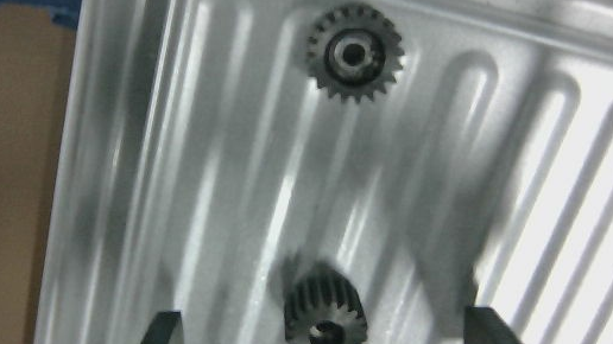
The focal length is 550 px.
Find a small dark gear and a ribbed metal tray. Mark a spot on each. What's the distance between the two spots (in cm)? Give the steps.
Small dark gear: at (355, 52), depth ≈ 12.1 cm
Ribbed metal tray: at (493, 180), depth ≈ 13.4 cm
Gap in the image plane ≈ 4.6 cm
Depth gap = 13.4 − 12.1 = 1.3 cm
Straight-line distance = √(gap in the image plane² + depth gap²) = √(4.6² + 1.3²) = 4.8 cm
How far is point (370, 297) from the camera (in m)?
0.145
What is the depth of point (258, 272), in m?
0.145
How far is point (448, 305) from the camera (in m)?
0.145
